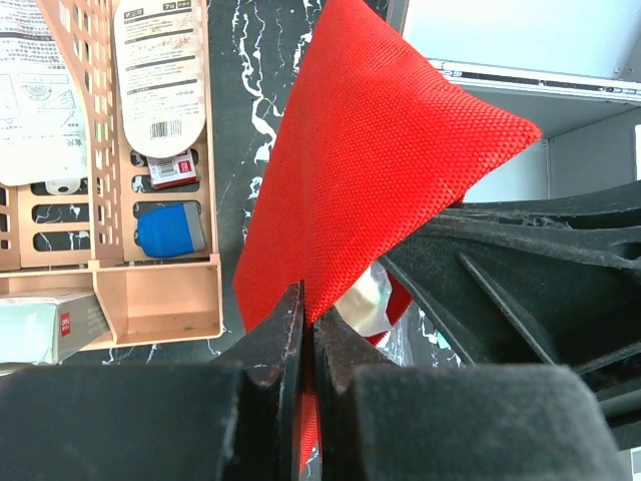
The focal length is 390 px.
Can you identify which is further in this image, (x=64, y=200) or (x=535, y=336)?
(x=64, y=200)

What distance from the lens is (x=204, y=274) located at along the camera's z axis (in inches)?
14.20

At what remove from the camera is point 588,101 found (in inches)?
13.36

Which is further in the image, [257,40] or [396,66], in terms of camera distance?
[257,40]

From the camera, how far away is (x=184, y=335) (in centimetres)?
33.0

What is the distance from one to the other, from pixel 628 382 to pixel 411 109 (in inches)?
4.05

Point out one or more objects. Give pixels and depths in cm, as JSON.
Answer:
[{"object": "red fabric", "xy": [371, 150], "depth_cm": 12.2}]

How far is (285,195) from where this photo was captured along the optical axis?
0.580 ft

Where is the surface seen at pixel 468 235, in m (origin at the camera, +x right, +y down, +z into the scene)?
(0.050, -0.002, 0.125)

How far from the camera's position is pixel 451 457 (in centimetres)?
2.9

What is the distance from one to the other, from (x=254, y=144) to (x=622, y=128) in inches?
13.66

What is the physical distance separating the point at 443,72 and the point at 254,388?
0.307 m

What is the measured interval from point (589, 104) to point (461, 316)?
0.317 metres

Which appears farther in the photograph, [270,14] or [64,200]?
[270,14]

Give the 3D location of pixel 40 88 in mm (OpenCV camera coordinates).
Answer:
(-214, -121, 305)

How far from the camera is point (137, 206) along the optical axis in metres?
0.349

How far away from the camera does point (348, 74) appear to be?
14.0 centimetres

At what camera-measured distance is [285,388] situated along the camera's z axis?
65 millimetres
